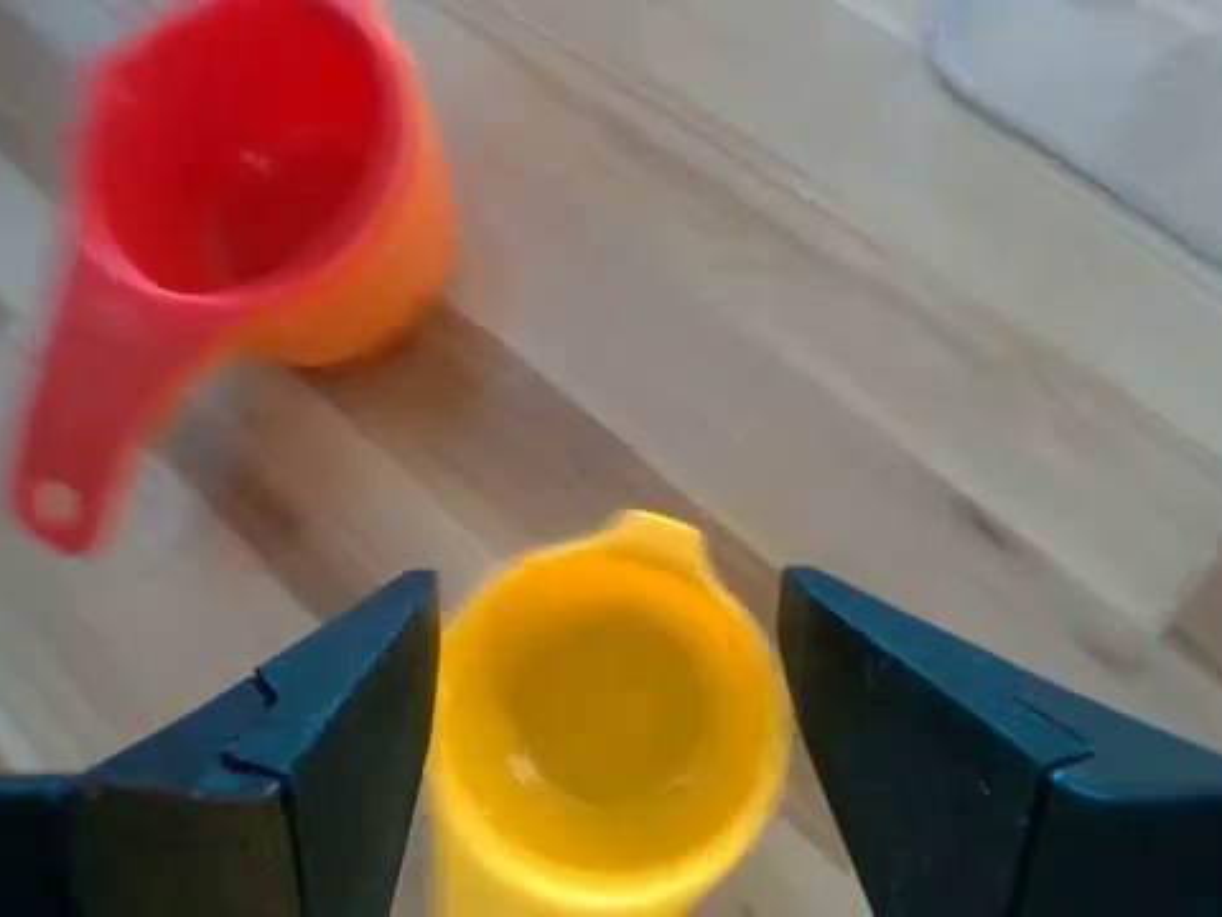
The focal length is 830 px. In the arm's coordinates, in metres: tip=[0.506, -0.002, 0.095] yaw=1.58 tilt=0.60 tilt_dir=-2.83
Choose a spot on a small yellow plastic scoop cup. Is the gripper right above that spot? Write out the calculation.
Small yellow plastic scoop cup: at (599, 719)
Where the gripper would land: (657, 618)
Gap right in the picture ≈ -0.015 m
Gap up in the picture ≈ -0.023 m
Picture right, in the arm's axes = (cos(yaw), sin(yaw)) = (cos(1.58), sin(1.58)) = (-0.009, 1.000)
Picture up, in the arm's axes = (-sin(yaw), cos(yaw)) = (-1.000, -0.009)
Move = gap right × picture right + gap up × picture up = -0.015 × (-0.009, 1.000) + (-0.023) × (-1.000, -0.009) = (0.023, -0.015) m
New position = tip + move = (0.506, -0.002) + (0.023, -0.015) = (0.529, -0.017) m
Distance to move = √(0.023² + (-0.015)²) = 0.027 m
Lined up (within 0.02 m)? 0.027 ≥ 0.02, so no
